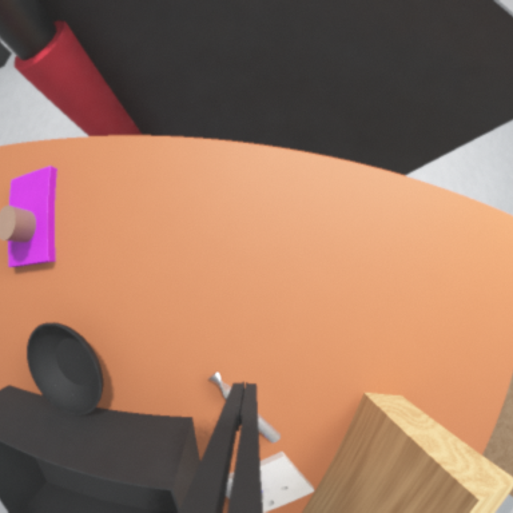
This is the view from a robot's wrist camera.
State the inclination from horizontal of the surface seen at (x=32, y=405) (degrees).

90°

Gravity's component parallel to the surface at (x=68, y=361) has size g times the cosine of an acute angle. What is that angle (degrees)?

90°

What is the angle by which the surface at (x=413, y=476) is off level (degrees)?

90°

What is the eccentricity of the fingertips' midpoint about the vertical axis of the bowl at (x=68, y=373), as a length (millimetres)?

161 mm

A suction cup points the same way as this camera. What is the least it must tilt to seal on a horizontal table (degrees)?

4°

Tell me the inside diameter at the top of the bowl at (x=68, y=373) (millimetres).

82 mm

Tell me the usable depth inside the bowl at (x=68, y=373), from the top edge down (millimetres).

25 mm

